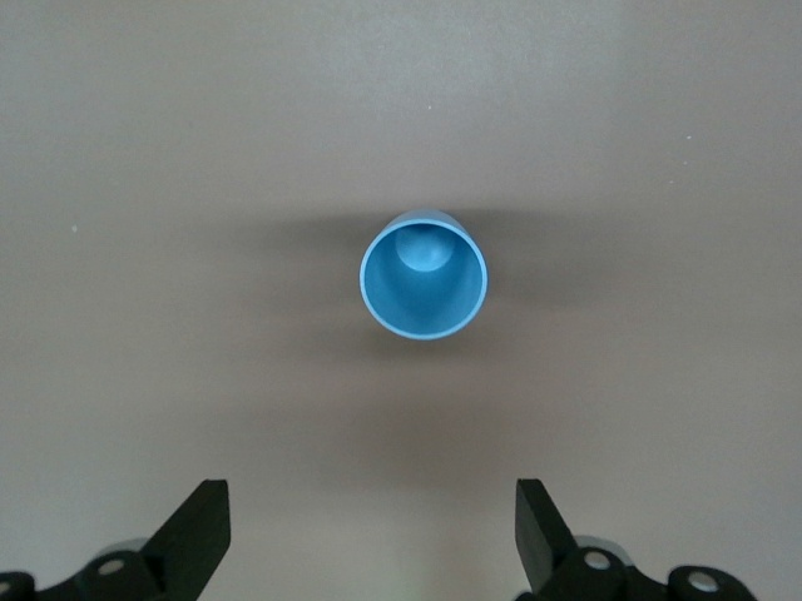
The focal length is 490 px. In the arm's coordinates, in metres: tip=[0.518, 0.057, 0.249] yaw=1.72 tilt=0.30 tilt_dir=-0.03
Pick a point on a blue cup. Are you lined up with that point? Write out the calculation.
Blue cup: pixel (424, 269)
Where the gripper would land: (406, 269)
Offset right in the image ≈ 0.014 m
Offset up in the image ≈ -0.003 m
Image right, in the arm's axes = (cos(yaw), sin(yaw)) = (cos(1.72), sin(1.72)) = (-0.149, 0.989)
Image up, in the arm's axes = (-sin(yaw), cos(yaw)) = (-0.989, -0.149)
Move = offset right × image right + offset up × image up = 0.014 × (-0.149, 0.989) + (-0.003) × (-0.989, -0.149) = (0.001, 0.014) m
New position = tip + move = (0.518, 0.057) + (0.001, 0.014) = (0.519, 0.071) m
Length of the move = √(0.001² + 0.014²) = 0.014 m
Lined up (within 0.02 m)? 0.014 < 0.02, so yes
